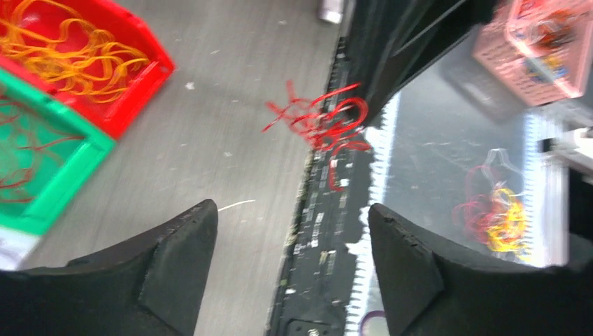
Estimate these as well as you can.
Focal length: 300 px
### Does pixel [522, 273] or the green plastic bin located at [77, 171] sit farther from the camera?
the green plastic bin located at [77, 171]

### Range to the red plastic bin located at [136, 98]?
About 0.351 meters.

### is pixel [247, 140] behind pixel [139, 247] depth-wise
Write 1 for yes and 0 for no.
1

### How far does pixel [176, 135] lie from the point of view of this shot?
Depth: 0.397 meters.

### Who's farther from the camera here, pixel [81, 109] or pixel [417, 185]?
Farther: pixel [417, 185]

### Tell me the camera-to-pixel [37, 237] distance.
Close to 0.306 meters.

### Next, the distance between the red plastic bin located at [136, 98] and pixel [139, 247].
It comes to 0.318 meters.

